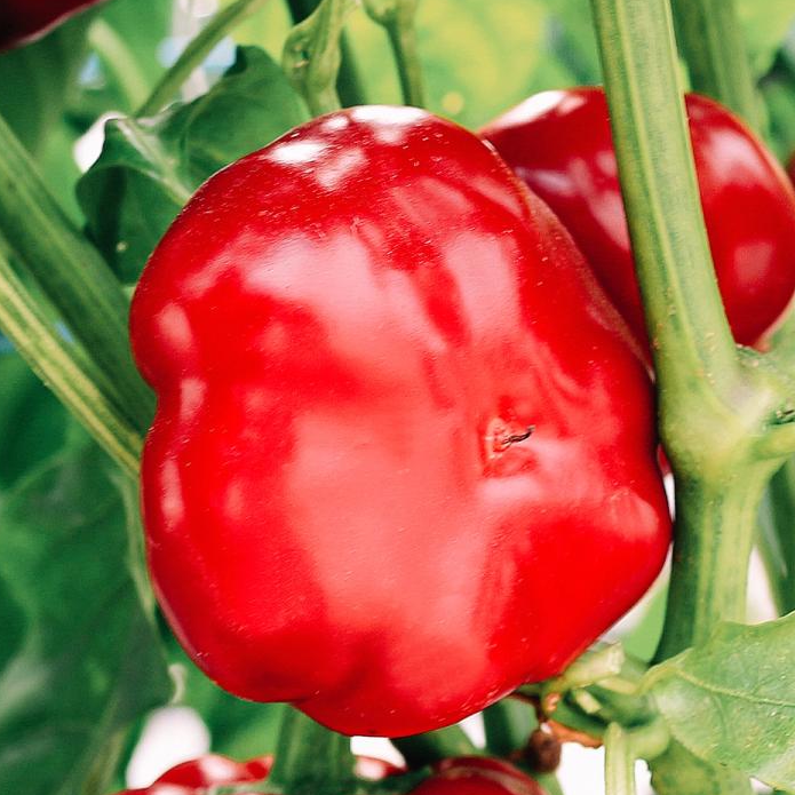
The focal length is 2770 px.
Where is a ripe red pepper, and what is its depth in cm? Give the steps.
Position in the image: (390, 431)
Edge pixels: (323, 118), (452, 720)
Size in the image = √((452 − 323)² + (720 − 118)²) = 616 px
True size ≈ 8.4 cm
Distance from the camera = focal length × true size ÷ size in the image = 2770 × 8.4 ÷ 616 = 37.8 cm
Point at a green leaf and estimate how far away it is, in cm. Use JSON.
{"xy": [37, 742], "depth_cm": 51.5}
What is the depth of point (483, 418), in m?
0.381
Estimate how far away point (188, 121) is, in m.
0.429
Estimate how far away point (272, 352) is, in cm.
37.7
